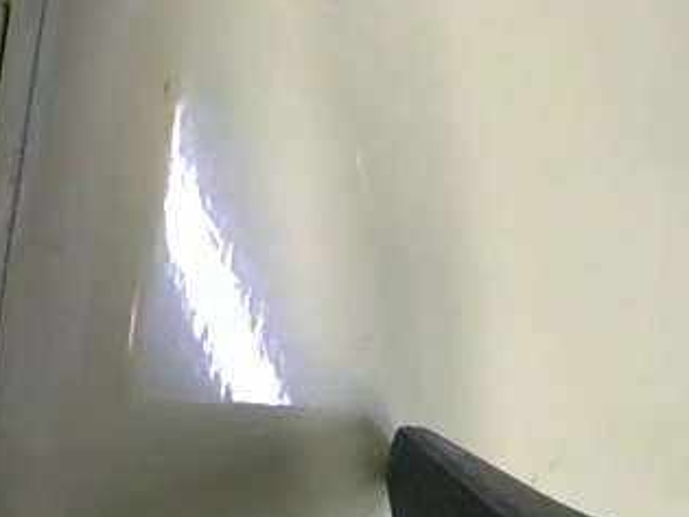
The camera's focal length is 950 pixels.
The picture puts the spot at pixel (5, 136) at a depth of 5.0 inches.
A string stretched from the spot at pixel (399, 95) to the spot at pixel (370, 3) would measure 0.6 inches.
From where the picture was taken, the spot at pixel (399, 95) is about 6.1 inches away.
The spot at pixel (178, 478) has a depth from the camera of 5.3 inches.
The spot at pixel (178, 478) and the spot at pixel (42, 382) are 1.0 inches apart.
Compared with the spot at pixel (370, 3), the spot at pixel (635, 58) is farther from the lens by 1.3 inches.
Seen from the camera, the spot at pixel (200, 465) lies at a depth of 5.4 inches.
